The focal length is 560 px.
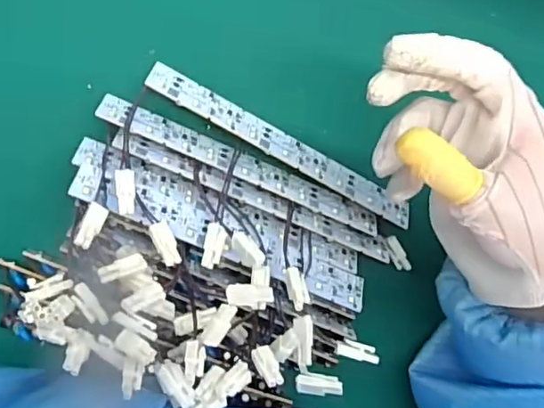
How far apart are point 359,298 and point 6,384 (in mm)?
223

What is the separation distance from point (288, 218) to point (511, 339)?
0.464 feet

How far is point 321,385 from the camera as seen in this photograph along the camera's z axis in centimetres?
32.9

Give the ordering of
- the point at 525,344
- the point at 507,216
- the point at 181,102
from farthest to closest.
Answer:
the point at 181,102 > the point at 525,344 > the point at 507,216

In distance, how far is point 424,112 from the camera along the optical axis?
301 mm

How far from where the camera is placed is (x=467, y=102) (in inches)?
11.42

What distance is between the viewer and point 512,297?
294mm

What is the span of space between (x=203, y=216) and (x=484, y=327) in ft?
0.56

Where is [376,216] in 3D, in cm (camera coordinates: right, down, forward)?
(6.9, 0.8, 37.8)

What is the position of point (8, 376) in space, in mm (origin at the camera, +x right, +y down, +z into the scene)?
(-162, 106, 341)

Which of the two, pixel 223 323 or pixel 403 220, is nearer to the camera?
pixel 223 323

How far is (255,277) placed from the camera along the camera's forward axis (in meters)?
0.33

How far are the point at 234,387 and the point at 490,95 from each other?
0.642 ft

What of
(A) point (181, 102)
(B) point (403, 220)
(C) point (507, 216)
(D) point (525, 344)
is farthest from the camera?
(B) point (403, 220)

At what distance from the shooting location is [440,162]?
26.4cm

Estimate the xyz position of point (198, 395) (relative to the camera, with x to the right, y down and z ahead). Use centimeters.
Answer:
(-3.9, 10.0, 29.6)

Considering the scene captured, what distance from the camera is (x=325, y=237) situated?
14.48 inches

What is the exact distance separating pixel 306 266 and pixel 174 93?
0.14 meters

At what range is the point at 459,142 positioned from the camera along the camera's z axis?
29.4 centimetres

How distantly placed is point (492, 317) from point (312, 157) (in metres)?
0.14

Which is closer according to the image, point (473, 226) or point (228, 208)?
point (473, 226)

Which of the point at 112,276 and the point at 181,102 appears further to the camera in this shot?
the point at 181,102

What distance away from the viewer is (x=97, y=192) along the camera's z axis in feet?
1.04
